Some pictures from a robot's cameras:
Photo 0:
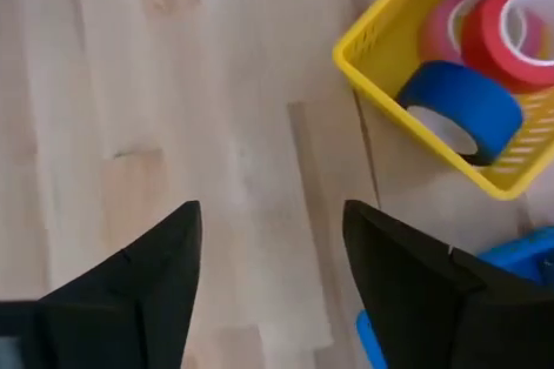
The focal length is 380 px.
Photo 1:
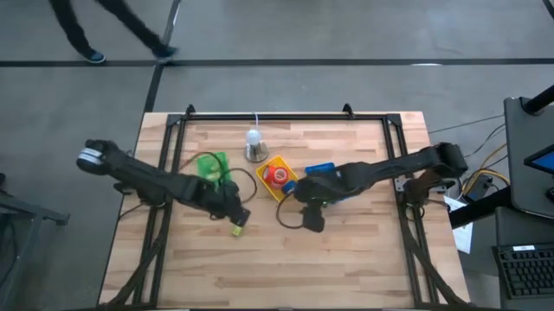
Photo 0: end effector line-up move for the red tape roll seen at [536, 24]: 14.4 cm right, 5.2 cm up
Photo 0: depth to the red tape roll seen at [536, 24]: 20.2 cm
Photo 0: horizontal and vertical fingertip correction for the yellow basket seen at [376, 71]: 7.3 cm right, 2.3 cm up
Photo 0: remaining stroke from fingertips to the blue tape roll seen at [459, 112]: 8.4 cm
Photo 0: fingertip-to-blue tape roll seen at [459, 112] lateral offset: 9.2 cm right
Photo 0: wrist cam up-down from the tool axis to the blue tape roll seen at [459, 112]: 1.3 cm up
